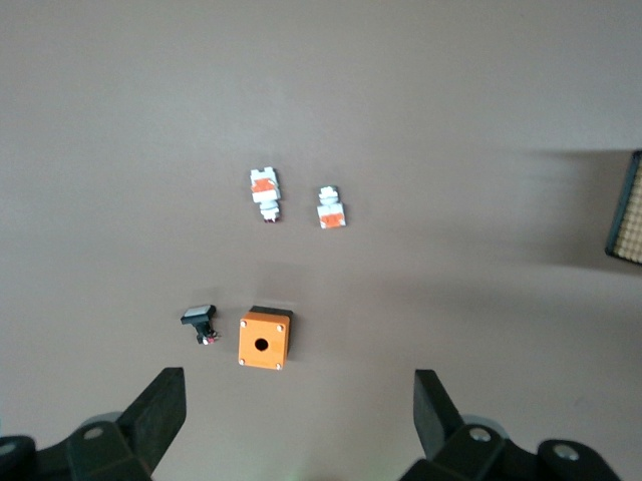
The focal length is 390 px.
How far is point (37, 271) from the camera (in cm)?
68.8
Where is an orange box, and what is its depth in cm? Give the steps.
Pixel: (264, 335)
Edges: (240, 334), (288, 340)
Apparent span = sqrt((288 - 240)^2 + (340 - 334)^2) = 48 px
Physical span: about 7.6 cm
Distance from the camera = focal length * physical span / apparent span = 390 * 7.6 / 48 = 61.8 cm
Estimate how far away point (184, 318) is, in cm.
64.7
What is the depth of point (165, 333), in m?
0.686
